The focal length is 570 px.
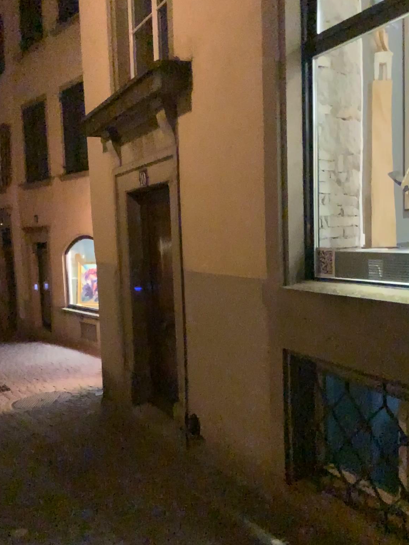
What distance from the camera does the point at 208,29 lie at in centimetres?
401

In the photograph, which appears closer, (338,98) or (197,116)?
(338,98)

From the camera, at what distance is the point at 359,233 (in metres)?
3.58

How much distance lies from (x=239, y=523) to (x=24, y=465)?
200 centimetres

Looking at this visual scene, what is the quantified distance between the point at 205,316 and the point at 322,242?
113cm

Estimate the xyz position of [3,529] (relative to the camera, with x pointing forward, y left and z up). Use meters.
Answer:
(3.37, 1.21, -1.55)

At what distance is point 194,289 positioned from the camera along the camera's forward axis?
452 cm

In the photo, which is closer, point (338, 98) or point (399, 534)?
point (399, 534)

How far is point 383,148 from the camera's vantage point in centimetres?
344

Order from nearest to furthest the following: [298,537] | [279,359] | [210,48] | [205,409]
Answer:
[298,537] < [279,359] < [210,48] < [205,409]

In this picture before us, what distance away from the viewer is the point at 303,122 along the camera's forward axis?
334cm

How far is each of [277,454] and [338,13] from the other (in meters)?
2.86

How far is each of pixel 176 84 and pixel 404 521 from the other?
10.7ft

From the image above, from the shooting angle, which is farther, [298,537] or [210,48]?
[210,48]

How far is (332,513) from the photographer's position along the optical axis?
10.3 feet

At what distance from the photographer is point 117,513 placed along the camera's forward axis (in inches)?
138

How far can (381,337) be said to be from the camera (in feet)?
8.79

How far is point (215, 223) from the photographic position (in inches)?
161

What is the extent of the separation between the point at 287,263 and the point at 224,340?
0.99 m

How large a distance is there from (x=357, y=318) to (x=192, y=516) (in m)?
1.62

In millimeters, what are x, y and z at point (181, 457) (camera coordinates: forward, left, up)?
(4457, 183, -1463)

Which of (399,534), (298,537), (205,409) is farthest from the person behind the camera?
(205,409)

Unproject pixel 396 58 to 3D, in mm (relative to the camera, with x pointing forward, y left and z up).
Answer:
(3442, -1154, 1284)
